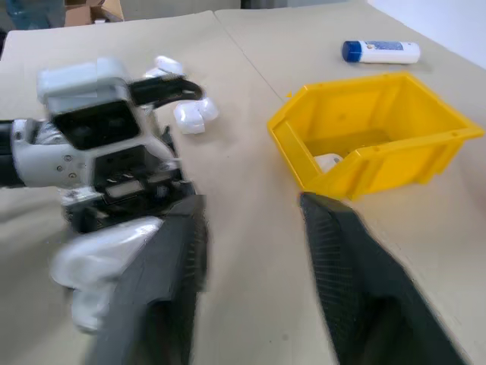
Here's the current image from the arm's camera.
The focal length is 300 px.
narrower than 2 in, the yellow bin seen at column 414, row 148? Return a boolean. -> false
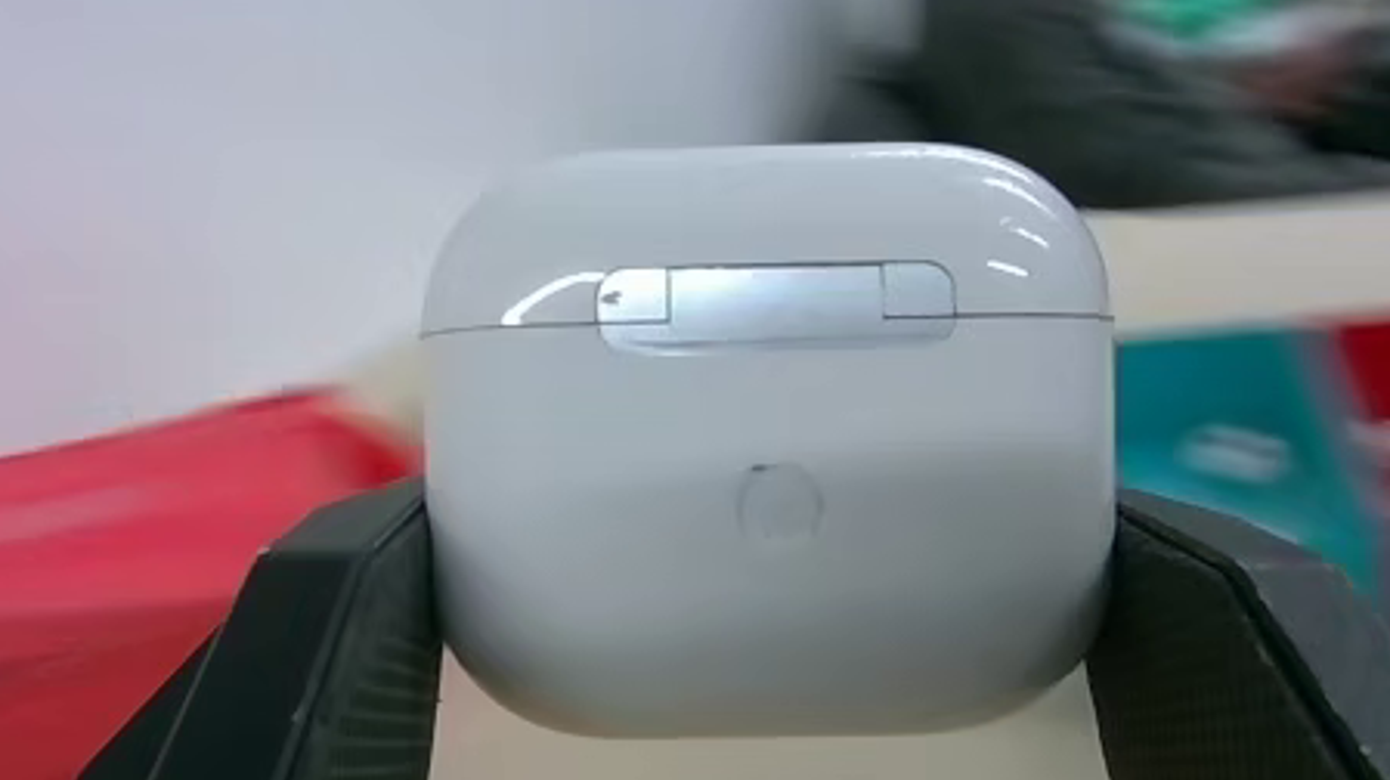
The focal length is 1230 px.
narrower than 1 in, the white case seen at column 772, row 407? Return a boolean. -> false
